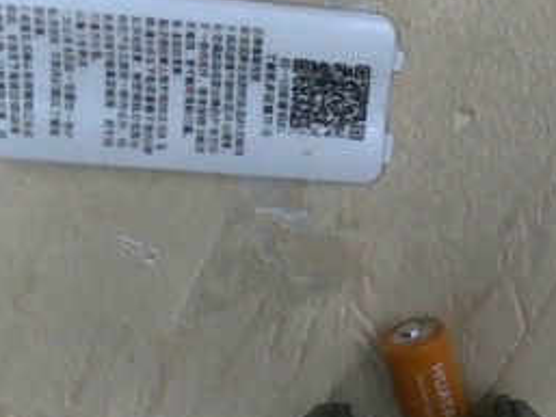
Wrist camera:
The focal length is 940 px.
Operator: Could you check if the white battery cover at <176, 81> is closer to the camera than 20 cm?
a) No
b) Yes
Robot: b) Yes
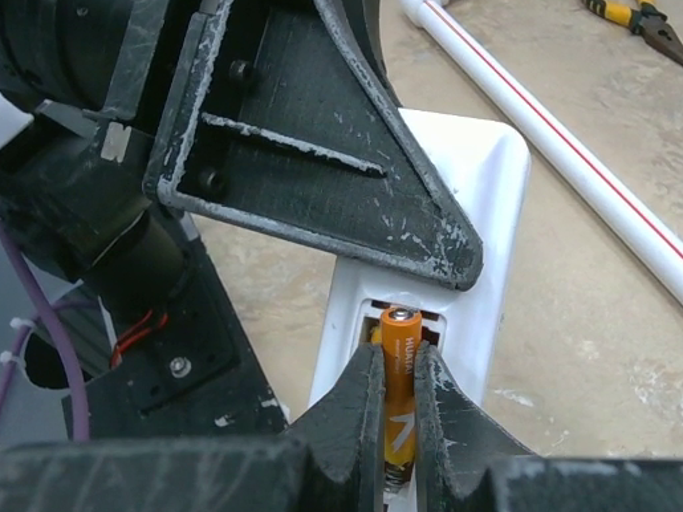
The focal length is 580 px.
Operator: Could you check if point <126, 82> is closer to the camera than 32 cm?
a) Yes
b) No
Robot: a) Yes
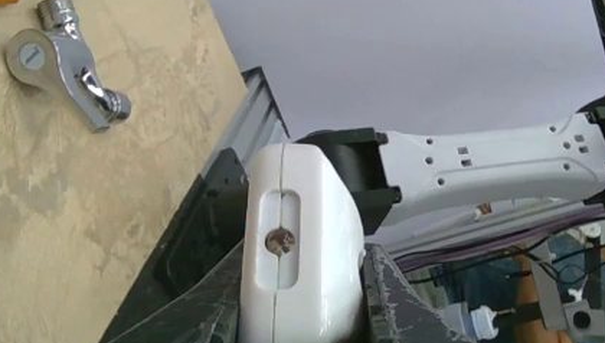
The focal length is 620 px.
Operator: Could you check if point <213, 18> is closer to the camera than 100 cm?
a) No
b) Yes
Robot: b) Yes
